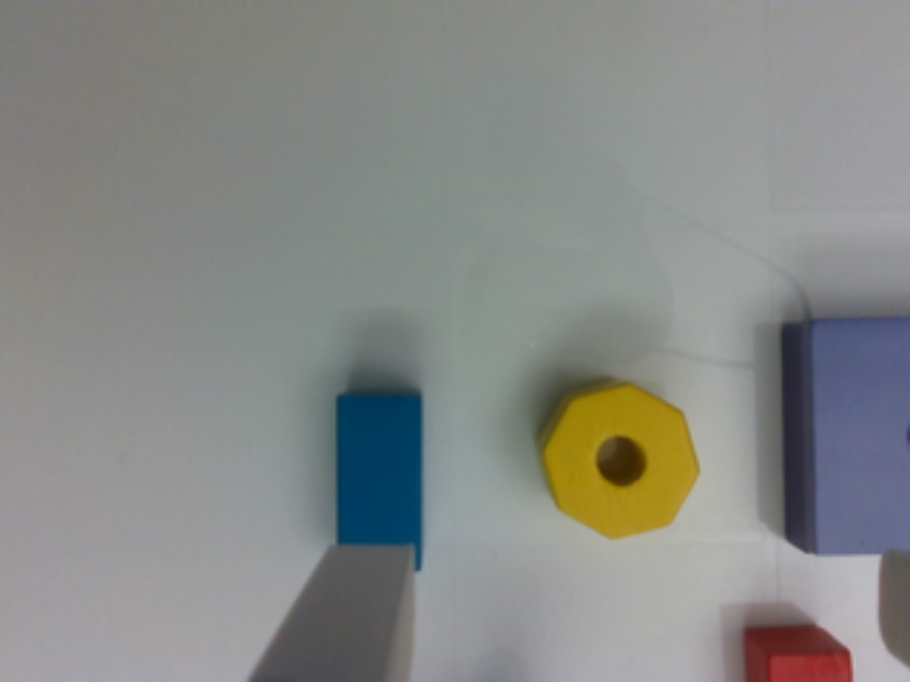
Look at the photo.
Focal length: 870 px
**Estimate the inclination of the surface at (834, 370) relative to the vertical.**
90°

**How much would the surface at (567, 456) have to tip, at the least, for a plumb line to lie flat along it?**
89°

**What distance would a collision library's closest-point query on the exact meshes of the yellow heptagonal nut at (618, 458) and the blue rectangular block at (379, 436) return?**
42 millimeters

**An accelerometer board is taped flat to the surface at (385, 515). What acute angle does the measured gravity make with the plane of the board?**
88°

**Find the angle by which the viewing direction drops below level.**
89°

